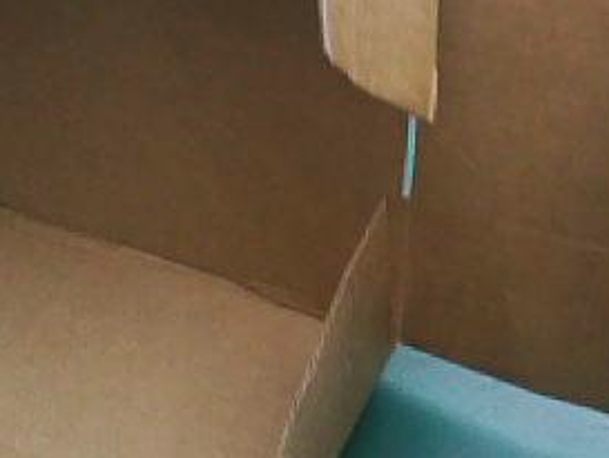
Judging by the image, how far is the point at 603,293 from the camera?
1.141 ft

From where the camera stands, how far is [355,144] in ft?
1.219

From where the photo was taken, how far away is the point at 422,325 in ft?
1.298

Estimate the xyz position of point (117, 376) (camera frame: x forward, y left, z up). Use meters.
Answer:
(0.416, 0.070, -0.055)

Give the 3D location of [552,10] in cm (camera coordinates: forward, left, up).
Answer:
(29.8, -6.7, 5.9)

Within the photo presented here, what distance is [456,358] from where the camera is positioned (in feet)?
1.314

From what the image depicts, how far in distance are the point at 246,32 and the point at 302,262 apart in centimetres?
9.5

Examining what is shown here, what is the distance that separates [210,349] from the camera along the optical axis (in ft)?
1.382

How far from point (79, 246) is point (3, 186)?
0.135ft

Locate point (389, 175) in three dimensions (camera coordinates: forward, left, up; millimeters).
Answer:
(369, -29, 18)

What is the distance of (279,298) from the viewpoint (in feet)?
1.421

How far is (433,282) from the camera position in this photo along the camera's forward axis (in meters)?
0.379

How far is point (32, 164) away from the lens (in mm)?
449

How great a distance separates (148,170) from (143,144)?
0.47 inches

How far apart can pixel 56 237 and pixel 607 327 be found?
230 mm

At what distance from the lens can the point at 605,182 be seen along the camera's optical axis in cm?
32.2

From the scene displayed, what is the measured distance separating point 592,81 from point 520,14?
2.7 centimetres
